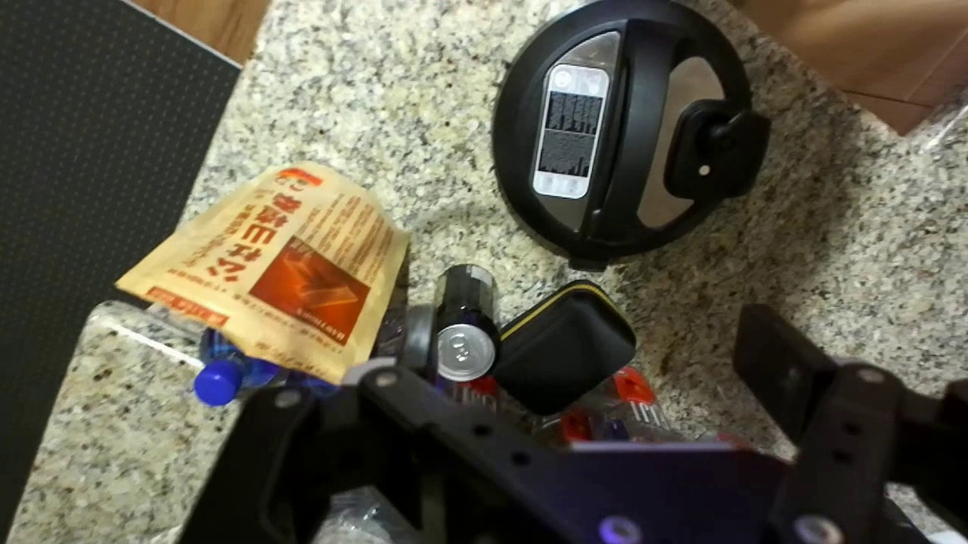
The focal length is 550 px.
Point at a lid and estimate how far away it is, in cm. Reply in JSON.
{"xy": [629, 134], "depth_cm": 43.0}
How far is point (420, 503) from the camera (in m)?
0.100
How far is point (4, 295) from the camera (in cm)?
144.8
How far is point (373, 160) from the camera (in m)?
0.518
